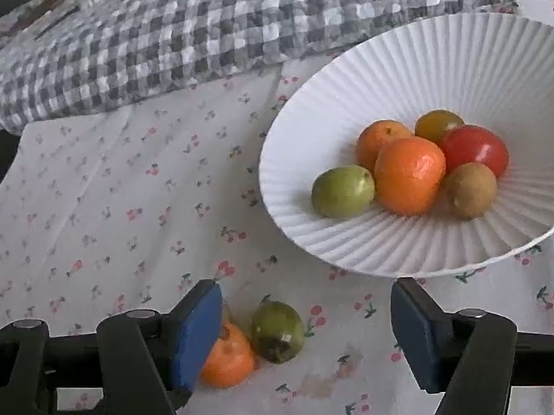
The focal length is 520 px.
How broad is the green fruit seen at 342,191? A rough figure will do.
3 centimetres
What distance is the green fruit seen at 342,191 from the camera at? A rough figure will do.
27 centimetres
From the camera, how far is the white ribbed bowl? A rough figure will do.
31 centimetres
